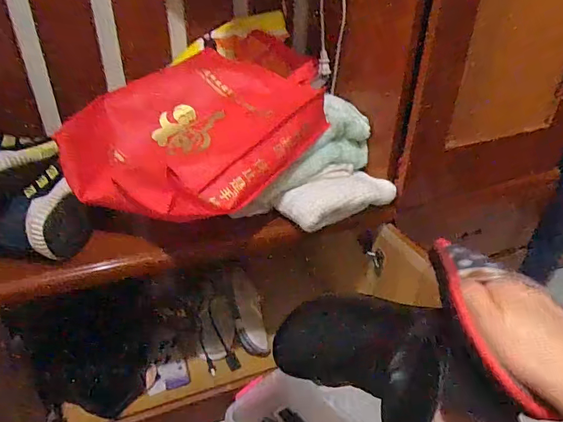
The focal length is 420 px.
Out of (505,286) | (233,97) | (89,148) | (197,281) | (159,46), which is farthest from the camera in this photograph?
(197,281)

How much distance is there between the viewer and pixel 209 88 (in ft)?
2.55

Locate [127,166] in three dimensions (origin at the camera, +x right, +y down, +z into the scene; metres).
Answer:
(-0.242, -0.070, 0.659)

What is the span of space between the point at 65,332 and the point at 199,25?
0.67 m

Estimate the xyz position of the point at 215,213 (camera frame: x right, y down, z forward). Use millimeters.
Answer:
(-97, 4, 620)

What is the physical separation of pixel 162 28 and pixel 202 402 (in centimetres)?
81.6

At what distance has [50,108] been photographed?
823mm

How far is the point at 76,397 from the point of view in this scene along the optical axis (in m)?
0.82

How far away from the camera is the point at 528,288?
0.33 meters

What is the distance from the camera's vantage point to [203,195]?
0.60 m

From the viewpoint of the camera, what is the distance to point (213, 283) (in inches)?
39.01

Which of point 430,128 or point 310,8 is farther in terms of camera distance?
point 310,8

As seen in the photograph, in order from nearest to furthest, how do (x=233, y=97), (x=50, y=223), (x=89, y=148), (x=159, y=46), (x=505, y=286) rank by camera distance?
(x=505, y=286)
(x=50, y=223)
(x=89, y=148)
(x=233, y=97)
(x=159, y=46)

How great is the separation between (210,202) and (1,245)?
1.324ft

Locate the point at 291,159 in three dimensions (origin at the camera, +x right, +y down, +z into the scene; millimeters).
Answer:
(17, -85, 696)

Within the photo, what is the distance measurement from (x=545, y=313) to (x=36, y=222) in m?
0.61

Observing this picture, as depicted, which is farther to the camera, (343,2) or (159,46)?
(159,46)

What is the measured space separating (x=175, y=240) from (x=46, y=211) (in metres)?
0.36

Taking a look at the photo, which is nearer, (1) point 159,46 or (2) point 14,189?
(2) point 14,189

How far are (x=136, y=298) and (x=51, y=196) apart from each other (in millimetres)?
349

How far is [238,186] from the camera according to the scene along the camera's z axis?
0.62 metres

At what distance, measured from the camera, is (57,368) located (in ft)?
2.57

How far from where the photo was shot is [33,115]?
80.0 cm
